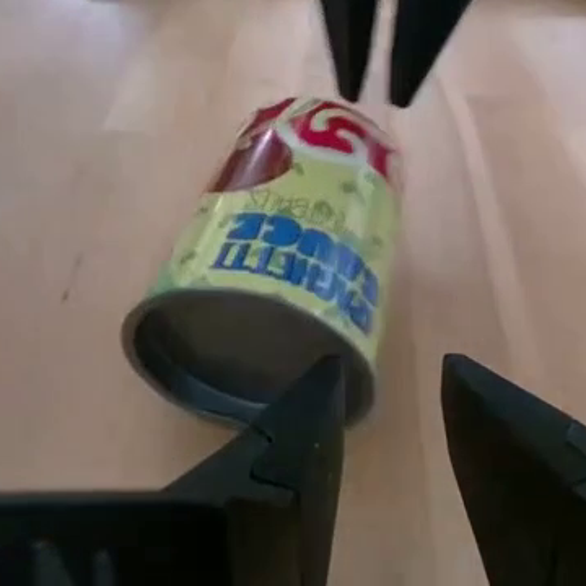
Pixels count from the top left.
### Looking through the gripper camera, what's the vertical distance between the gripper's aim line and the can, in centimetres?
up 1.3 centimetres

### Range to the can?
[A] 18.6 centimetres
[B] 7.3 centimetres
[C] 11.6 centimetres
C

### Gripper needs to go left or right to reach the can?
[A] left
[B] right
A

